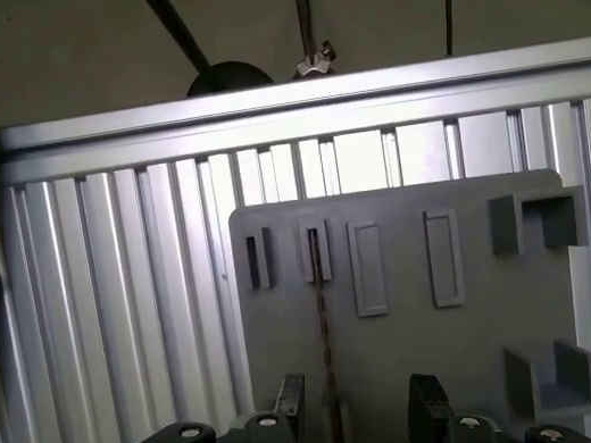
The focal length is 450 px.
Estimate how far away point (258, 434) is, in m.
0.104
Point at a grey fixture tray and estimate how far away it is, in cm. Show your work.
Pixel: (447, 274)
Endpoints: (249, 366), (573, 324)
Size in pixels = sqrt((573 - 249)^2 + (366 - 324)^2) = 327 px
True size ≈ 20.4 cm
Distance = focal length * true size / size in pixels = 450 * 20.4 / 327 = 28.1 cm
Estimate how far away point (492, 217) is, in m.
0.268
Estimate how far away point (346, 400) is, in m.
0.282
